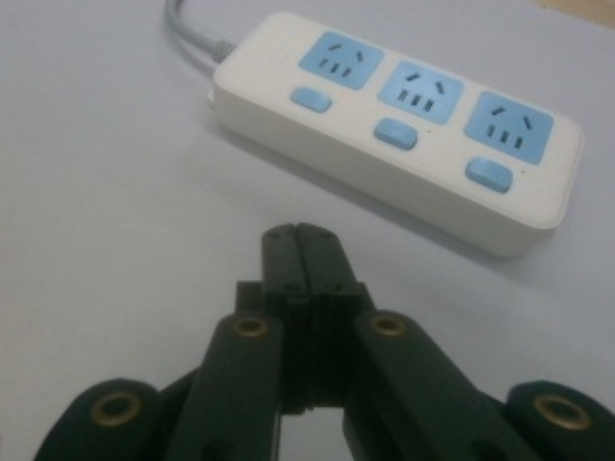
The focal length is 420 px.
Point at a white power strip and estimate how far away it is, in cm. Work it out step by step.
Position in the image: (446, 148)
Edges: (222, 65), (566, 199)
Size in pixels = sqrt((566 - 222)**2 + (199 - 65)**2) = 369 px
True size ~ 16.3 cm
Distance = focal length * true size / size in pixels = 420 * 16.3 / 369 = 18.6 cm
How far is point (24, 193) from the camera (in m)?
0.200
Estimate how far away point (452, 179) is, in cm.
17.3
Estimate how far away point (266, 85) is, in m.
0.199
